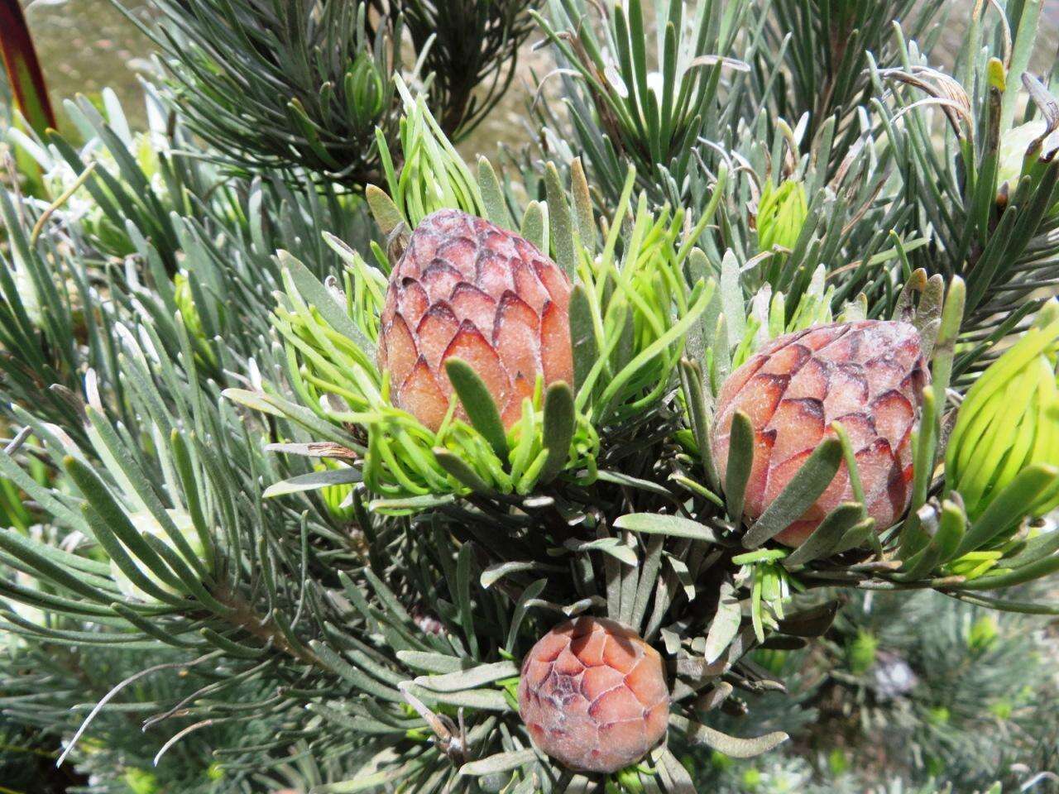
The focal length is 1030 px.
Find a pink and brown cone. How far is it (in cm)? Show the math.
Location: (821, 398)
Edge pixels: (721, 475), (920, 345)
Size in the image = sqrt((920 - 721)**2 + (475 - 345)**2) = 238 px
True size ~ 4.3 cm
Depth = focal length * true size / size in the image = 1030 * 4.3 / 238 = 18.6 cm
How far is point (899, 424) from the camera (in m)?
0.183
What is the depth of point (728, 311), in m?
0.215
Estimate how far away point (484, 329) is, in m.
0.189
